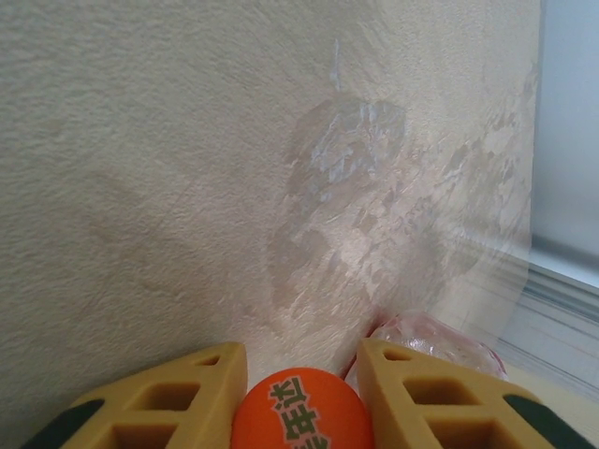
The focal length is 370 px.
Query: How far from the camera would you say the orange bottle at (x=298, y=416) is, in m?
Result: approx. 0.076 metres
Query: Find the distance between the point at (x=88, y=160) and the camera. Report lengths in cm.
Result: approx. 5.7 centimetres
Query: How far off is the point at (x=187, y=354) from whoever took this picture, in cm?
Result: approx. 8.7 centimetres
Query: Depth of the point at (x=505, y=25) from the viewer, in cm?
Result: approx. 16.2 centimetres
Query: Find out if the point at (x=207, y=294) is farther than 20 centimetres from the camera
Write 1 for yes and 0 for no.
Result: 0
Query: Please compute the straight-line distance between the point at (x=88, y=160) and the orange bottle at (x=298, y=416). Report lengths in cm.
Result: approx. 6.3 centimetres
